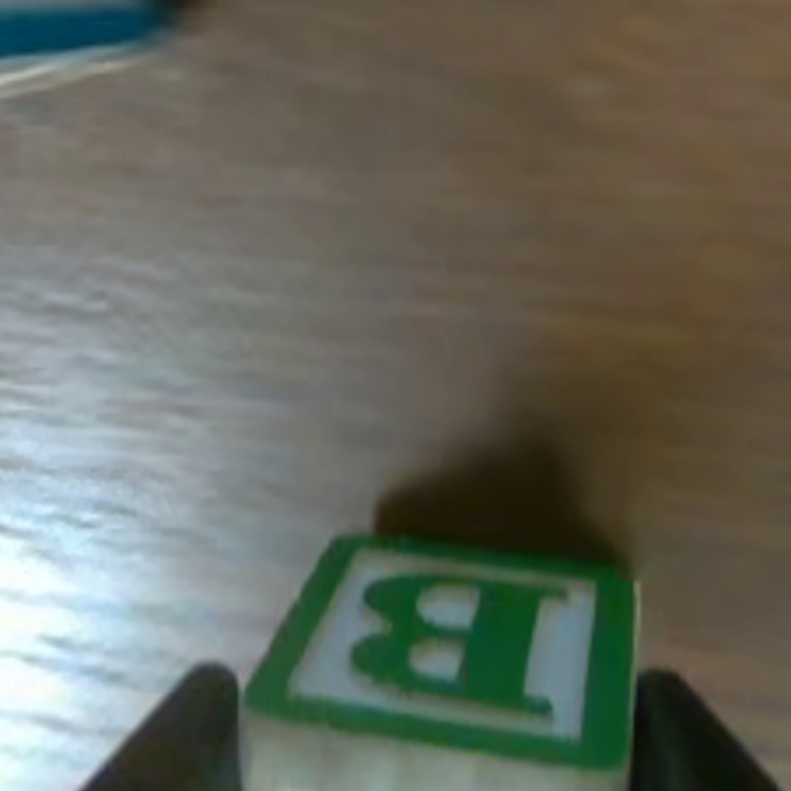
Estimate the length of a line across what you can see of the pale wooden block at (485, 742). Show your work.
Physical size ≈ 2.7 cm
Endpoints: (243, 742), (628, 742)
Apparent size = 628 - 243 = 385 px
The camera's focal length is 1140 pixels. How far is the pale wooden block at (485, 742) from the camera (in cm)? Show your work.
Depth = focal length · physical size / apparent size = 1140 · 2.7 / 385 = 8.0 cm
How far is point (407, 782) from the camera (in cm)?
7.9
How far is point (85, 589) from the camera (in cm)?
12.6
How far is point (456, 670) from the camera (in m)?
0.087
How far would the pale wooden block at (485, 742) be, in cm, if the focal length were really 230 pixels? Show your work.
Depth = focal length · physical size / apparent size = 230 · 2.7 / 385 = 1.6 cm
